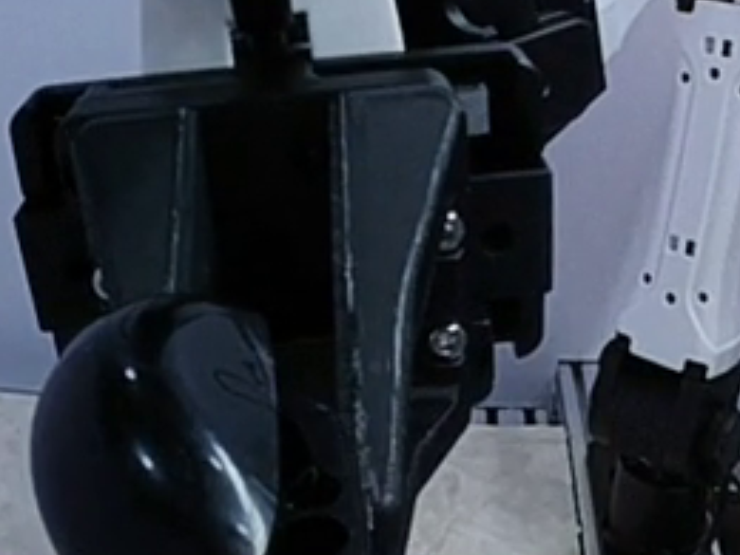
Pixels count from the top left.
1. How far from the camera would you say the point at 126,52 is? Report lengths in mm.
723
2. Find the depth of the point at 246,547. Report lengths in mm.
79
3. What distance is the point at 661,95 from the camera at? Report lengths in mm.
717
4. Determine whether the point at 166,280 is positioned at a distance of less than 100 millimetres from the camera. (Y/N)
N.
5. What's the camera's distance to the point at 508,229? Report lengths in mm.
190
